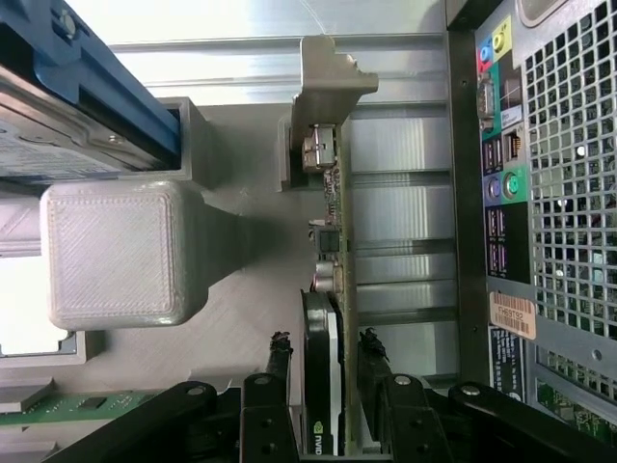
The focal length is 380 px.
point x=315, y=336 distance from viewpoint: 13.7cm.
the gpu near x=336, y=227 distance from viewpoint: 13.8cm.
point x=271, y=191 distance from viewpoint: 21.1cm.
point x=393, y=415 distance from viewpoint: 8.8cm.
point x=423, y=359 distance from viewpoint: 22.0cm.
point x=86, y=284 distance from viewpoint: 6.9cm.
